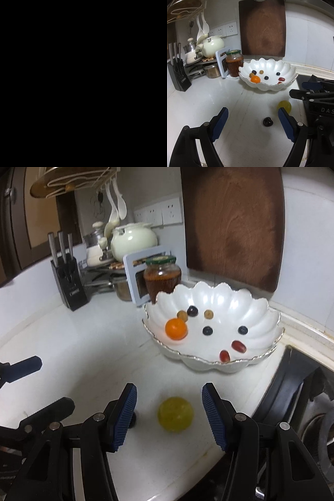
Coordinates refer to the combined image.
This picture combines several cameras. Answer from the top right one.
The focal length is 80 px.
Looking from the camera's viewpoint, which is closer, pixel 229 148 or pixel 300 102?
pixel 229 148

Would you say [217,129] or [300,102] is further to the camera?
[300,102]

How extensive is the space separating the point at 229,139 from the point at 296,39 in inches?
22.18

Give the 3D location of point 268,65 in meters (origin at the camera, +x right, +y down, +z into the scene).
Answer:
(0.112, -0.114, 0.472)

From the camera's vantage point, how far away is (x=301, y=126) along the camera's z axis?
6.3 centimetres

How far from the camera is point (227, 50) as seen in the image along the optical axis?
17.83 inches

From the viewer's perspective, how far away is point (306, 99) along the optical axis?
10.4cm

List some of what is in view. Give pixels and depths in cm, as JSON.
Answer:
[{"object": "white table", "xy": [205, 102], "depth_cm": 30.0}, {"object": "scalloped bowl", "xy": [279, 67], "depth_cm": 44.2}, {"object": "smaller fruit", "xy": [267, 122], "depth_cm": 19.3}, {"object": "cutting board", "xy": [262, 28], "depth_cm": 36.0}]

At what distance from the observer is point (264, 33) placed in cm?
37.5

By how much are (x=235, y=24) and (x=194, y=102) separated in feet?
1.67

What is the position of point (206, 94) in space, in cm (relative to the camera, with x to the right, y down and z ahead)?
(-22.1, 5.2, 35.0)

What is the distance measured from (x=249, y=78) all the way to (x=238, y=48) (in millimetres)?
248

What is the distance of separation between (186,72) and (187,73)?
0.01 m

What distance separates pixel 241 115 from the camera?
0.24m

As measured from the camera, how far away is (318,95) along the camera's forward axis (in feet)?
0.28

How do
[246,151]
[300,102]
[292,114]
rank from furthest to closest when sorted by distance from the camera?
1. [300,102]
2. [292,114]
3. [246,151]

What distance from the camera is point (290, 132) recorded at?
6.5 cm

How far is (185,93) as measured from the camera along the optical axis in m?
0.38
